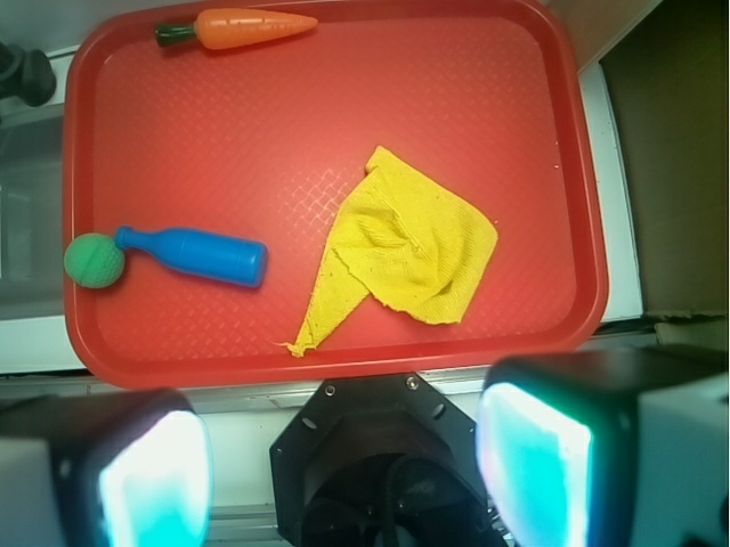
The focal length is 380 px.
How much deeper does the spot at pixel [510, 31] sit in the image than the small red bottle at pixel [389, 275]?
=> Not in frame
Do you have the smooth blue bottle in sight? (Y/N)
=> Y
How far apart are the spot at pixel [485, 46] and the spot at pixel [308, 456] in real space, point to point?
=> Approximately 34.9cm
